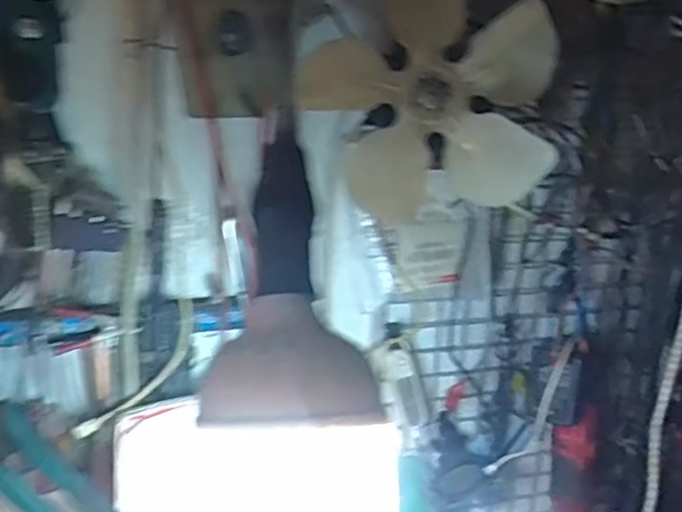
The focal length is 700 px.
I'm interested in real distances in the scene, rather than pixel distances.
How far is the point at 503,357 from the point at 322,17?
386 mm

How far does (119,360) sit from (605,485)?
21.94 inches

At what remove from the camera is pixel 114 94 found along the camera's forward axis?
549mm

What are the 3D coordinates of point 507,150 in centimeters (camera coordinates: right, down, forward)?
(12.2, -7.8, 51.8)

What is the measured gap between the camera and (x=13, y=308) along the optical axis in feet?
1.819

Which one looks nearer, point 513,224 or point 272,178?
point 272,178

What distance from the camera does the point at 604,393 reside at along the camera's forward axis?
2.545 feet

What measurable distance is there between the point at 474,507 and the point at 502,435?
0.329 ft

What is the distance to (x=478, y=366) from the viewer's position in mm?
739

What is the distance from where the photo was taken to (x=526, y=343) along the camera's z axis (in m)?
0.767

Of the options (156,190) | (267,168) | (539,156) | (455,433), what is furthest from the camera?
(455,433)

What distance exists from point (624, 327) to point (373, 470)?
325 millimetres

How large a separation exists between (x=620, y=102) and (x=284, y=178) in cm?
44.2

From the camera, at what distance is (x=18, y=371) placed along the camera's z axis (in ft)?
1.865

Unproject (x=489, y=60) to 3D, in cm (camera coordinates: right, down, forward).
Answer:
(10.9, -14.3, 51.6)

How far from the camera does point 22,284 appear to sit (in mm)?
566

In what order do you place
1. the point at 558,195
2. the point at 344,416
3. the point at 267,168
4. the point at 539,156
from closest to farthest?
the point at 344,416 < the point at 267,168 < the point at 539,156 < the point at 558,195

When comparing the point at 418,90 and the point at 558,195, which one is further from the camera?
the point at 558,195

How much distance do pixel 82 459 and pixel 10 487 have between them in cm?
6.6

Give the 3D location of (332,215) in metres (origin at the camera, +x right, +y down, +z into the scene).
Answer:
(-0.008, -0.037, 0.638)

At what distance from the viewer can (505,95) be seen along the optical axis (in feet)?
1.734

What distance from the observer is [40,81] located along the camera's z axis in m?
0.510

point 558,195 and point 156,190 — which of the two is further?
point 558,195
